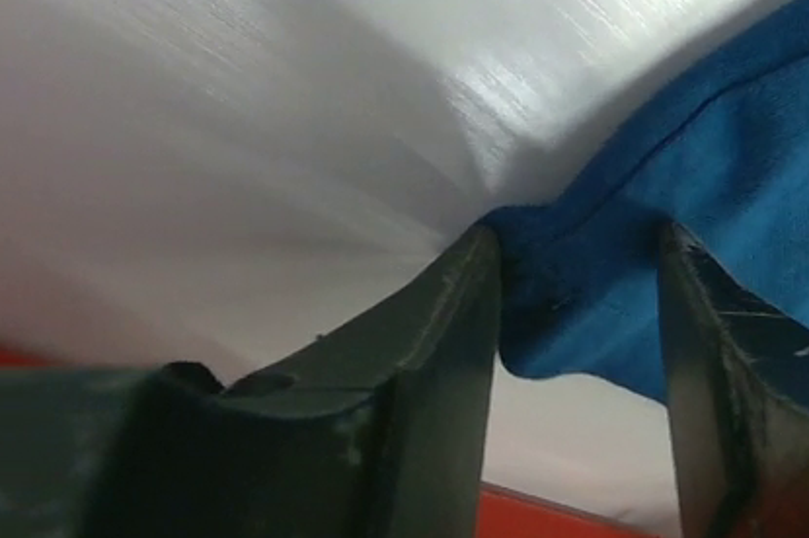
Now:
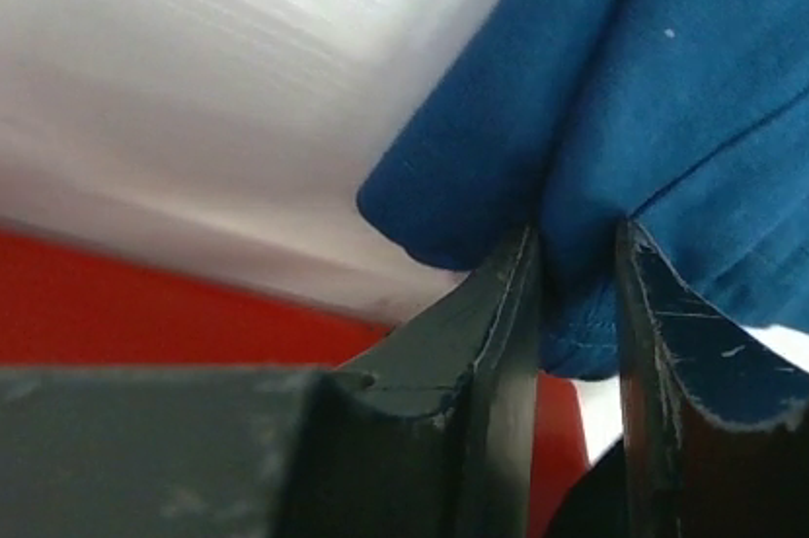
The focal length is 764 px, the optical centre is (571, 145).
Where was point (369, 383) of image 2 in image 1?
on the gripper
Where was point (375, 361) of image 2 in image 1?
on the gripper
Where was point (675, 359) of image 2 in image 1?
on the gripper
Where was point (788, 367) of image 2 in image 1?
on the gripper
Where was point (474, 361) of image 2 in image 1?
on the gripper
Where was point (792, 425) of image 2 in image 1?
on the gripper
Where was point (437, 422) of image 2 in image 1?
on the gripper
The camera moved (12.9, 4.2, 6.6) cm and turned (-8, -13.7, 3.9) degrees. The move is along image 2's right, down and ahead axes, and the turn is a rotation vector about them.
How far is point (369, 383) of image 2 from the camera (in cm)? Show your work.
Match in image 1: it moves with the camera, so can't triangulate
Depth: about 7.4 cm
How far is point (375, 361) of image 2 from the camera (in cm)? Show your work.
Match in image 1: it moves with the camera, so can't triangulate
Depth: about 8.2 cm
